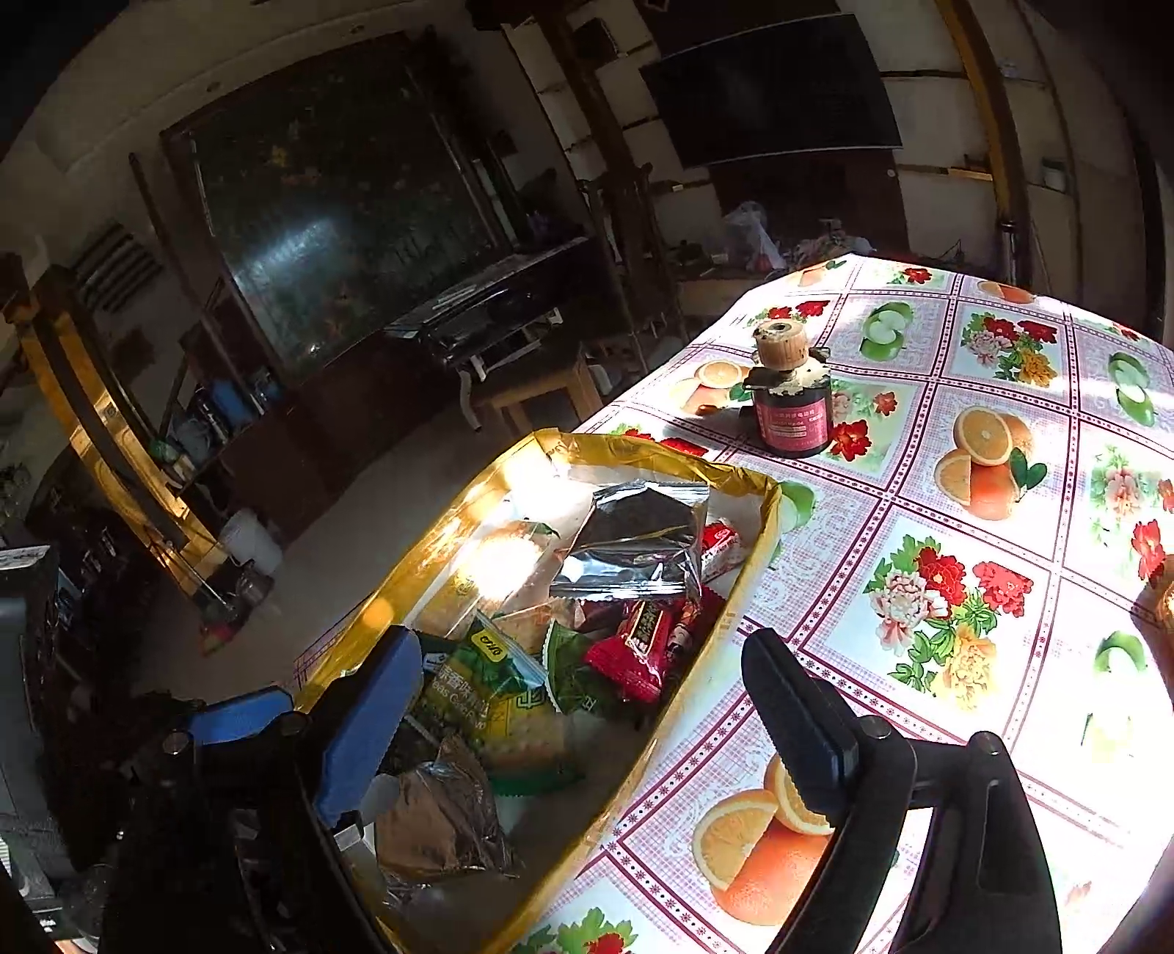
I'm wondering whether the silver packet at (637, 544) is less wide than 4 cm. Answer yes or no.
No
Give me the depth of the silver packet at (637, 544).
20.8 cm
